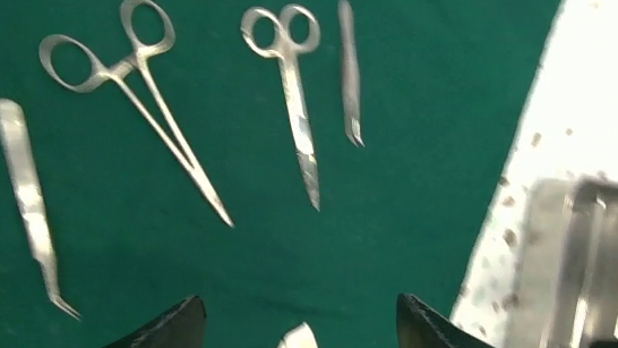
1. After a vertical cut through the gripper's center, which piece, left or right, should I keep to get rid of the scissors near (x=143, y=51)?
right
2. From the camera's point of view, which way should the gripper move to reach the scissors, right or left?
left
